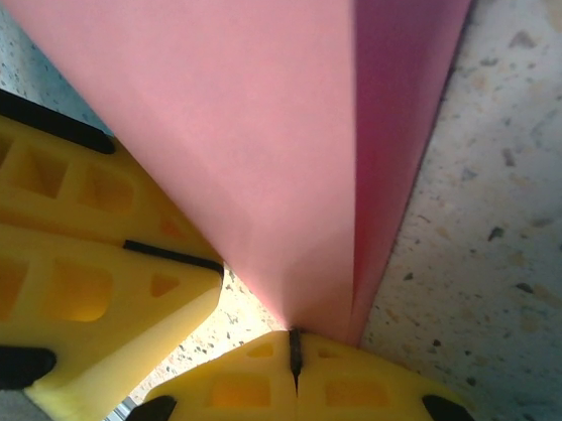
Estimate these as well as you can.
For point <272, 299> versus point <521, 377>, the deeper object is point <272, 299>.
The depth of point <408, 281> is 6.8 centimeters.
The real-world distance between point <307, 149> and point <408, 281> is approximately 3.4 centimeters.
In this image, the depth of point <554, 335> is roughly 5.6 centimeters.
